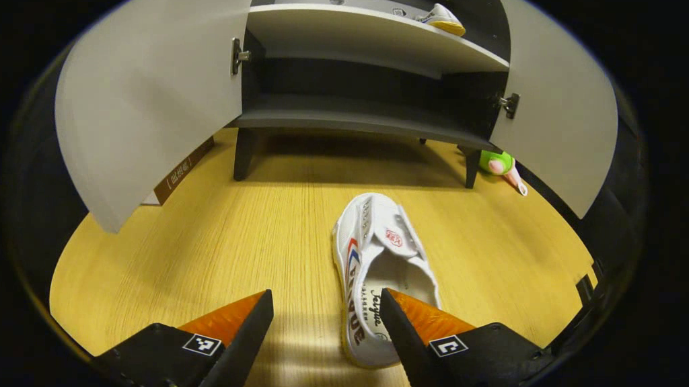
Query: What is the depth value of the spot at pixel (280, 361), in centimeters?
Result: 12.9 centimeters
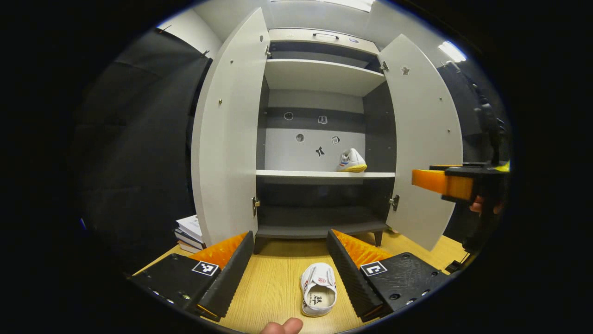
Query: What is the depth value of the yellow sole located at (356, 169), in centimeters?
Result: 40.4 centimeters
